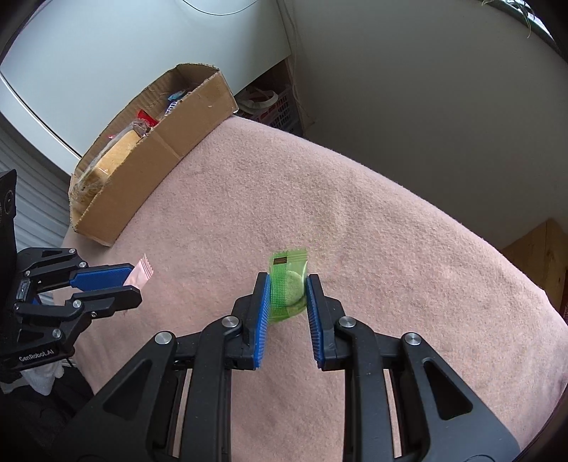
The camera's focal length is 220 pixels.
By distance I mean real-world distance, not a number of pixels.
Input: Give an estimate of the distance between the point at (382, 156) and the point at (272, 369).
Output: 758 mm.
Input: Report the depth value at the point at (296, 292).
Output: 121 mm.
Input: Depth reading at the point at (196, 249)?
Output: 183 mm.
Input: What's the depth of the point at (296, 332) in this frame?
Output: 139 mm.
